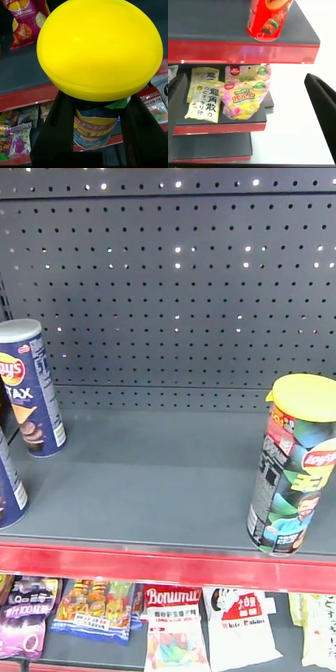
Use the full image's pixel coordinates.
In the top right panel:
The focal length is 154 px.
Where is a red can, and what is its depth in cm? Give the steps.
Location: (268, 18)
Endpoints: (249, 16), (284, 21)
Size in pixels = √((284 − 249)² + (21 − 16)²) = 35 px
Actual size ≈ 6.0 cm
Distance = focal length × actual size / size in pixels = 154 × 6.0 / 35 = 26.4 cm
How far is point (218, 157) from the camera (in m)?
0.929
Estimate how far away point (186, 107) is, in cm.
64.4
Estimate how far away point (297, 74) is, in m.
1.556
